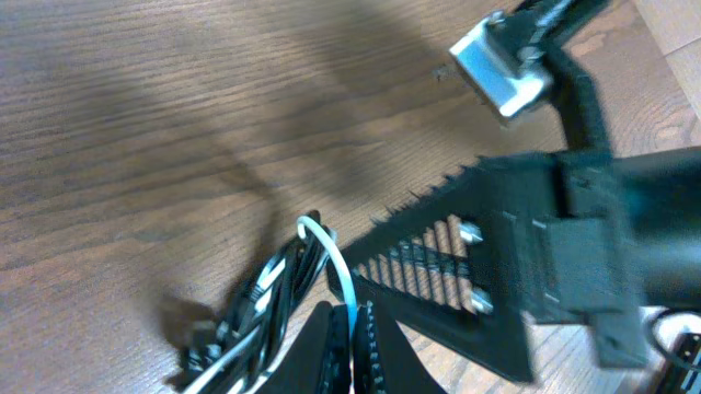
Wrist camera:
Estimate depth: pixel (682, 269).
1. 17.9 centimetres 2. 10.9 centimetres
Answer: 2.
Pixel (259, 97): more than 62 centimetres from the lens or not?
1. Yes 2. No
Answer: 2.
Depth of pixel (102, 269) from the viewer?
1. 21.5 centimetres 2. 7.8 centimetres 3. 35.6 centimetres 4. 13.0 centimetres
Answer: 1.
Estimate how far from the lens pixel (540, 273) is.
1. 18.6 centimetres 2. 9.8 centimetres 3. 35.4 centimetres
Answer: 2.
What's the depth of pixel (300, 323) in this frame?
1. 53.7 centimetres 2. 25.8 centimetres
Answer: 2.
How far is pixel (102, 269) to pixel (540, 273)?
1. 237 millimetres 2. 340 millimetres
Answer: 1.
